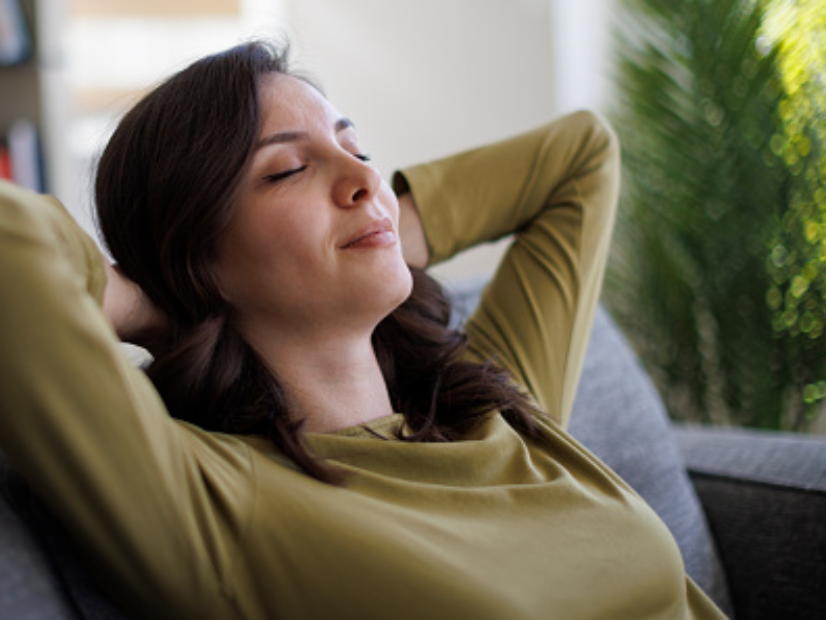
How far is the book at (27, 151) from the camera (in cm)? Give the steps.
Edge pixels: (21, 119), (28, 189)
Physical size ~ 18.3 cm
Size in pixels = sqrt((28 - 21)**2 + (189 - 119)**2) = 70 px
Focal length ~ 1000 px
Depth = focal length * physical size / size in pixels = 1000 * 18.3 / 70 = 261.4 cm
